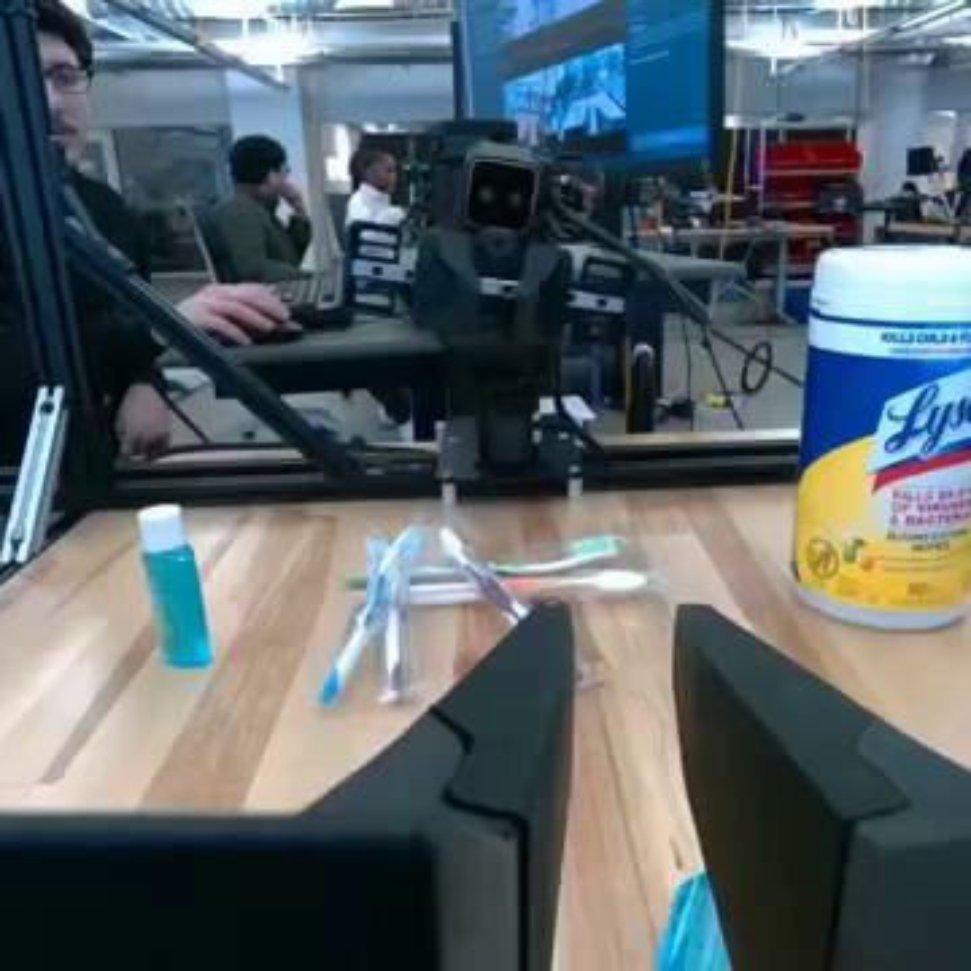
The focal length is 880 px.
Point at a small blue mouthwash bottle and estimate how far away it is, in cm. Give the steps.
Position in the image: (171, 565)
Endpoints: (158, 505), (192, 663)
Apparent size = sqrt((192 - 158)**2 + (663 - 505)**2) = 162 px
Actual size ~ 9.2 cm
Depth = focal length * actual size / apparent size = 880 * 9.2 / 162 = 50.0 cm
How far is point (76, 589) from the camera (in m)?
0.596
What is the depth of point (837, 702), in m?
0.075
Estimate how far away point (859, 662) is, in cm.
48.2
